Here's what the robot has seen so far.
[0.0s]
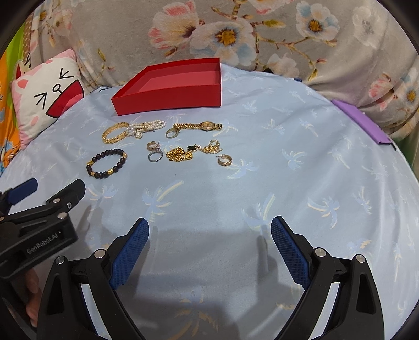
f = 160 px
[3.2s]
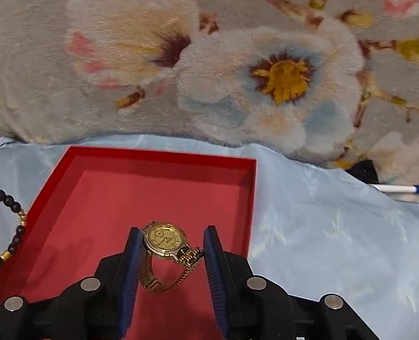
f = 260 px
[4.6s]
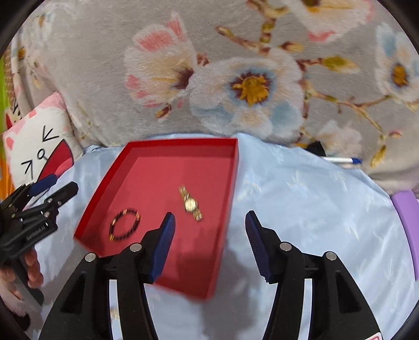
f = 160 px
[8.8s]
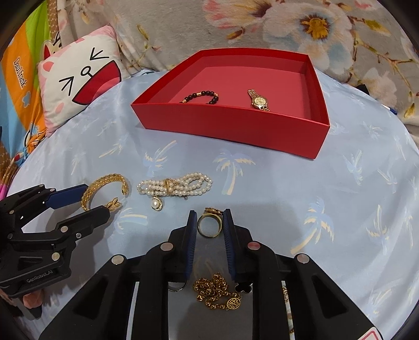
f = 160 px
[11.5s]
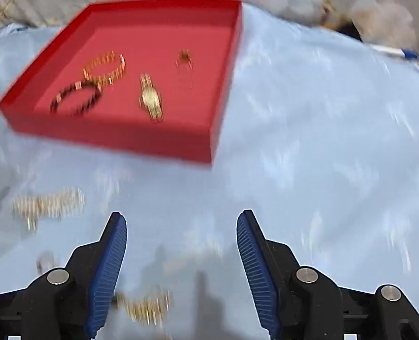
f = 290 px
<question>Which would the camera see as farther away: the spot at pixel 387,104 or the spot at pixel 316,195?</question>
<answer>The spot at pixel 387,104.</answer>
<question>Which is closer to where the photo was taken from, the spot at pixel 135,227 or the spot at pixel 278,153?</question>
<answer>The spot at pixel 135,227.</answer>
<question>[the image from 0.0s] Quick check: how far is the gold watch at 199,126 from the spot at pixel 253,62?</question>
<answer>41.4 centimeters.</answer>
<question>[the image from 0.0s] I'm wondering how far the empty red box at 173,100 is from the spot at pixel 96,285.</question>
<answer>31.7 centimeters.</answer>
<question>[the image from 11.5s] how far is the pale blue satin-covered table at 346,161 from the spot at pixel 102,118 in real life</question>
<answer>23.2 centimeters.</answer>
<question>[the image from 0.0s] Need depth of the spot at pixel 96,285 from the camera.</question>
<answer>4.3 centimeters.</answer>
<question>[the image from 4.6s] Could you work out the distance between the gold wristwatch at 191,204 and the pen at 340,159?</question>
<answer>33.5 centimeters.</answer>
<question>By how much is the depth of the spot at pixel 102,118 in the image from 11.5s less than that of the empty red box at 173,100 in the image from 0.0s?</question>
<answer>5.8 centimeters.</answer>
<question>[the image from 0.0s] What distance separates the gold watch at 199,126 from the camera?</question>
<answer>25.3 centimeters.</answer>
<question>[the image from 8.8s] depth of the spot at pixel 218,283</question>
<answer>9.5 centimeters.</answer>
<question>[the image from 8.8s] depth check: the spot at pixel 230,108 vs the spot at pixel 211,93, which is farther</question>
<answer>The spot at pixel 211,93.</answer>
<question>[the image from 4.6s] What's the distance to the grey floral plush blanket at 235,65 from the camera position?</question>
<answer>21.4 centimeters.</answer>
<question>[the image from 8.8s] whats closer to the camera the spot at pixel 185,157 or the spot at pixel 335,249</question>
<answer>The spot at pixel 335,249.</answer>
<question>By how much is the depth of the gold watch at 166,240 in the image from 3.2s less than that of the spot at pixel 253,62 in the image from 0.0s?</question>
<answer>33.3 centimeters.</answer>
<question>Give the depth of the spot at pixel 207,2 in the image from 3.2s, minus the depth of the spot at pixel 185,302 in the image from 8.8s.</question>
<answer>11.8 centimeters.</answer>
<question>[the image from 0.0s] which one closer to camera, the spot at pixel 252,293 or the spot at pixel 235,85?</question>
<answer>The spot at pixel 252,293.</answer>
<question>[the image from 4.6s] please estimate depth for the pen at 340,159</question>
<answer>27.9 centimeters.</answer>
